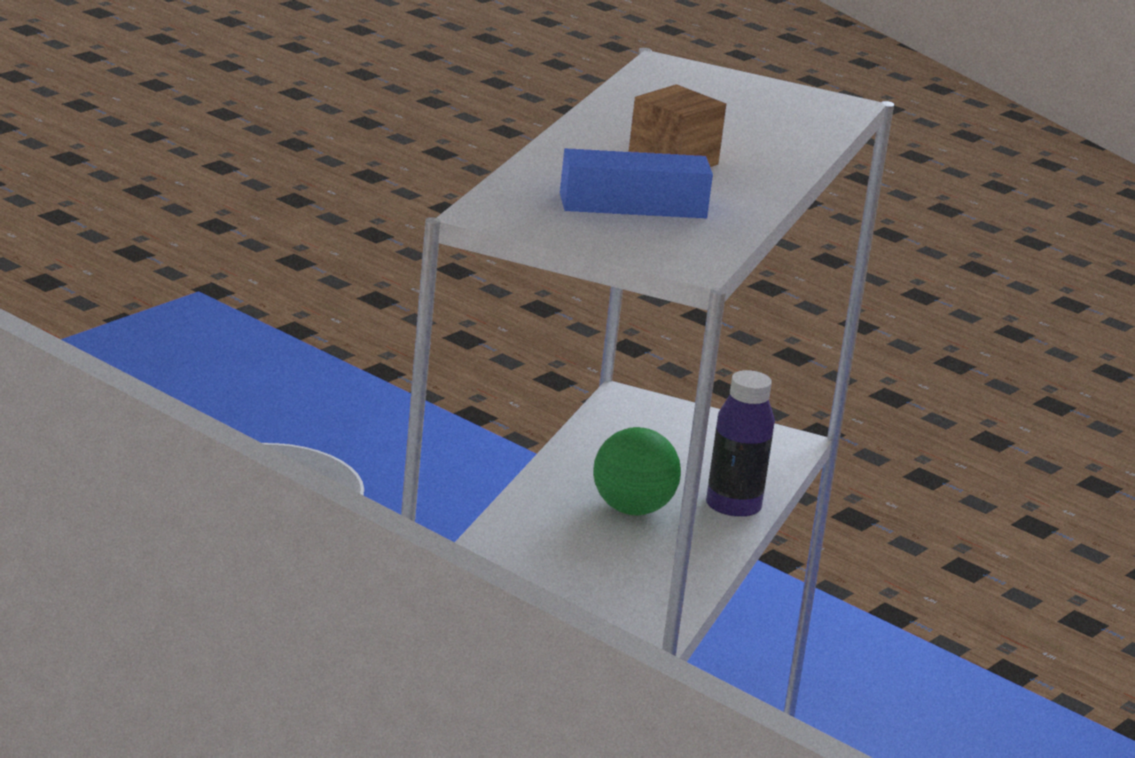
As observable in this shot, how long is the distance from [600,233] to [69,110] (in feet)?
14.080

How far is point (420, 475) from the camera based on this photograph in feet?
8.908

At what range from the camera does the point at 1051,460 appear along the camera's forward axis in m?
4.839

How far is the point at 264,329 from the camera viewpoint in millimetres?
2983

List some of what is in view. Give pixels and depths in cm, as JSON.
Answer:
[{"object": "block", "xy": [636, 183], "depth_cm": 180.6}, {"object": "ball", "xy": [637, 470], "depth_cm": 200.5}]

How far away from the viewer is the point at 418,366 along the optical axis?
1814 mm

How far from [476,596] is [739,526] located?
46.2cm

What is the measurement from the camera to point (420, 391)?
5.978ft

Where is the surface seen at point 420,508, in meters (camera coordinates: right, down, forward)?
(-0.145, 0.127, 2.654)

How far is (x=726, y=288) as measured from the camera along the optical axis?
173.5 cm

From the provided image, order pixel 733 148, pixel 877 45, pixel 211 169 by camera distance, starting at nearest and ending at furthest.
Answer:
pixel 733 148
pixel 211 169
pixel 877 45

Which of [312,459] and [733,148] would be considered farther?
[312,459]

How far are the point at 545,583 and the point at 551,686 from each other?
33.9cm

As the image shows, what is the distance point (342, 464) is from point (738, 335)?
264.7 centimetres

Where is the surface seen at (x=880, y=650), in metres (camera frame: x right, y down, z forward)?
(0.291, 0.252, 2.498)

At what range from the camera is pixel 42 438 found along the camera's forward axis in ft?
6.106

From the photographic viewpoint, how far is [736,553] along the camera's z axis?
2.008m

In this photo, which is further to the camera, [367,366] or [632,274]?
[367,366]
